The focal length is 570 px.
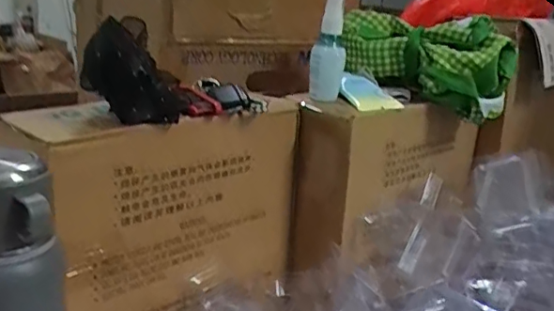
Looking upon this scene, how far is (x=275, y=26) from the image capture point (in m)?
0.82

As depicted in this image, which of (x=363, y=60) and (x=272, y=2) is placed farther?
(x=272, y=2)

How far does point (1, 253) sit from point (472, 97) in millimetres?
511

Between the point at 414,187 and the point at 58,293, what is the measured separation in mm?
440

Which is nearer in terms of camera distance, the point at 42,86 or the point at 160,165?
the point at 160,165

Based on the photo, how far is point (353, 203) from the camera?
623 millimetres

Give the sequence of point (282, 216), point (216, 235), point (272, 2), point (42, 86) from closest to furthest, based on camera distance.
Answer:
point (216, 235) < point (282, 216) < point (272, 2) < point (42, 86)

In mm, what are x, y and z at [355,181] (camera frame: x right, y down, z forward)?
(85, 28, 619)

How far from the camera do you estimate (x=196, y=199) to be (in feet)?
1.84

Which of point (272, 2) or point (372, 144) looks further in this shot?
point (272, 2)

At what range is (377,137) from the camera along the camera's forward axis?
2.080ft

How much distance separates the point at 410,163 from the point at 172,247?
0.31m

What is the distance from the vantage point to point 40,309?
41.7 cm

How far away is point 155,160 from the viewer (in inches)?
20.38

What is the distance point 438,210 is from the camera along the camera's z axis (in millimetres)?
667

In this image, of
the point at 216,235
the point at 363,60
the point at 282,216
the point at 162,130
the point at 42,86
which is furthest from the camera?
the point at 42,86

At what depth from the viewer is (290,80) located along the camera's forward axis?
2.883 ft

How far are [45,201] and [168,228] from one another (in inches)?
7.63

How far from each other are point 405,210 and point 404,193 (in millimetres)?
22

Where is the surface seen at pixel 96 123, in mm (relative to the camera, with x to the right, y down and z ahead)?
(-167, -30, 534)

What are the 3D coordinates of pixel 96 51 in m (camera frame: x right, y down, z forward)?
(-0.153, -0.088, 0.489)

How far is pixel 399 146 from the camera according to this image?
0.67 metres

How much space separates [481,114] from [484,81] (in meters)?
0.04
